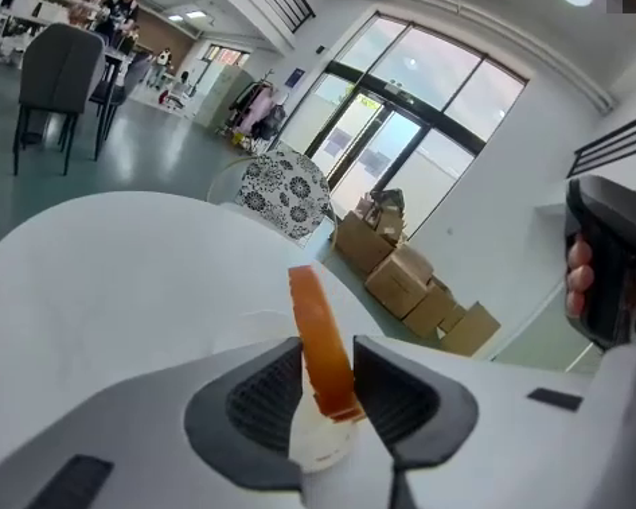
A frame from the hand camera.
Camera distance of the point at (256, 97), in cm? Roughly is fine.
313 centimeters
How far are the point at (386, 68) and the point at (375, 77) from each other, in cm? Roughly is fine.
31 centimeters
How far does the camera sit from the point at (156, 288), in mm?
218 millimeters
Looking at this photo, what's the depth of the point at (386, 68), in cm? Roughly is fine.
280 centimeters
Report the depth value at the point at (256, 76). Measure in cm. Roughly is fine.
368 centimeters
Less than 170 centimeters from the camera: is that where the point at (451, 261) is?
No
